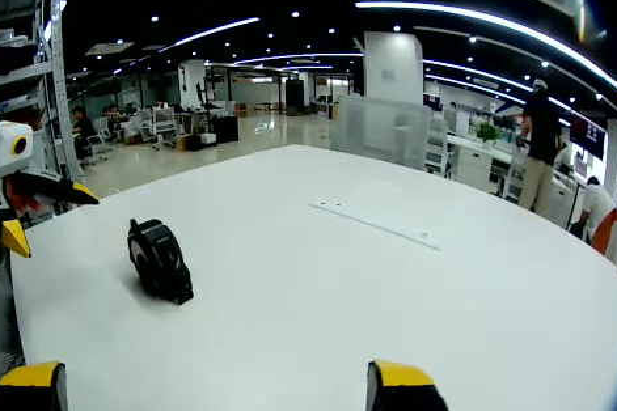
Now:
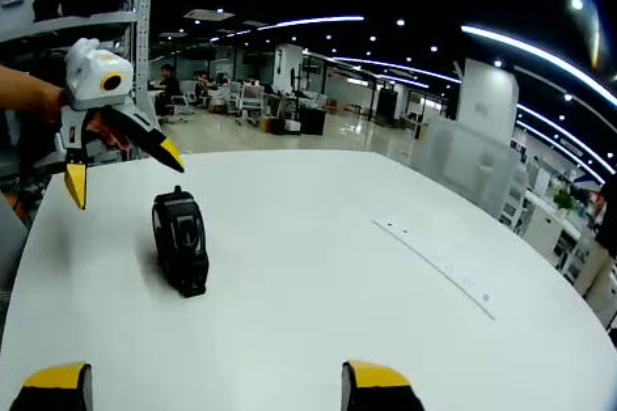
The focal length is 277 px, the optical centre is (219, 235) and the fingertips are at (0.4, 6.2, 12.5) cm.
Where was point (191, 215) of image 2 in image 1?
[166, 236]
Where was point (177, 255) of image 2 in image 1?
[164, 272]
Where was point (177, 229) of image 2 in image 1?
[158, 250]
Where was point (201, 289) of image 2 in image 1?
[190, 294]
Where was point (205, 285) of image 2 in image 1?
[192, 291]
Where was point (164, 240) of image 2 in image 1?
[147, 263]
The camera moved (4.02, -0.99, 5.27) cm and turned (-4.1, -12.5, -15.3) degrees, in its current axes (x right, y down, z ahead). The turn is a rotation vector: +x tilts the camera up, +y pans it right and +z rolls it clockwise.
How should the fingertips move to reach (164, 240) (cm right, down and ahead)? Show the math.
In image 1: (147, 263)
Lens distortion: small
Without the rotation = (147, 263) rotated by (4.1, 12.5, 15.3) degrees = (206, 231)
Parallax in x = 206 - 164 = 42 px
Pixels from centre = 206 - 219 = -13 px
Depth = (focal length * move right - pixels from centre * move ahead) / parallax = (277 * 4.02 - (-13) * 5.27) / 42 = (1113.54 - (-68.51)) / 42 = 1182.05 / 42 = 28.1 cm
Right of the camera = (x - centre x) * depth / focal length = (164 - 219) * 28.1 / 277 = -5.6 cm
Down from the camera = (y - centre y) * depth / focal length = (240 - 235) * 28.1 / 277 = 0.5 cm
Offset = (right, down, depth) - fingertips = (-5.6, 0.5, 28.1) - (0.4, 6.2, 12.5) = (-6.0, -5.7, 15.6) cm
Is that point where the fingertips would close? no
